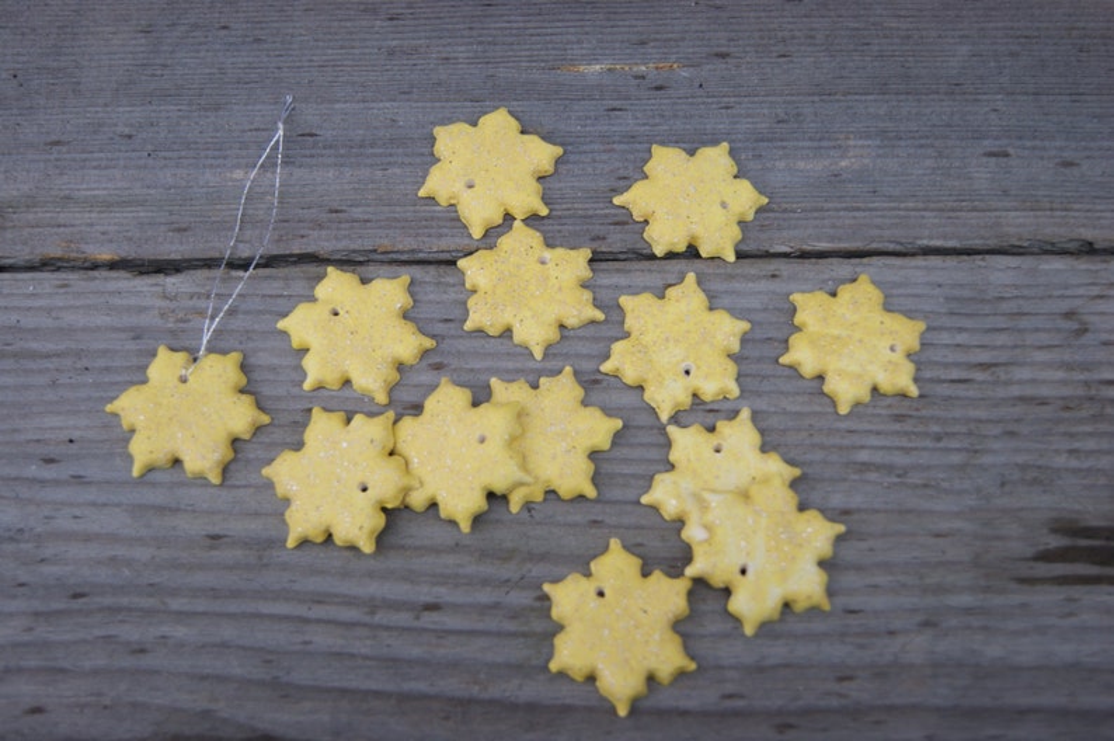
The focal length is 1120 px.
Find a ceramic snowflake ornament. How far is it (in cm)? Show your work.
Position in the image: (188, 413)
Edges: (124, 428), (250, 395)
Size in pixels = √((250 - 124)² + (428 - 395)²) = 130 px
Actual size ≈ 4.7 cm
Depth = focal length · actual size / size in pixels = 1120 · 4.7 / 130 = 40.5 cm
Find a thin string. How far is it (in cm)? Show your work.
Position in the image: (236, 233)
Edges: (188, 374), (292, 96)
Size in pixels = √((292 - 188)² + (374 - 96)²) = 297 px
Actual size ≈ 11.2 cm
Depth = focal length · actual size / size in pixels = 1120 · 11.2 / 297 = 42.2 cm
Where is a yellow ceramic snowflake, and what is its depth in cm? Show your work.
Position in the image: (619, 626)
Edges: (599, 556), (640, 696)
Size in pixels = √((640 - 599)² + (696 - 556)²) = 146 px
Actual size ≈ 4.9 cm
Depth = focal length · actual size / size in pixels = 1120 · 4.9 / 146 = 37.6 cm
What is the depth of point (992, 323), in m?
0.413
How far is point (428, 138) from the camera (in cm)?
44.8
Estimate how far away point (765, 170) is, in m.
0.438
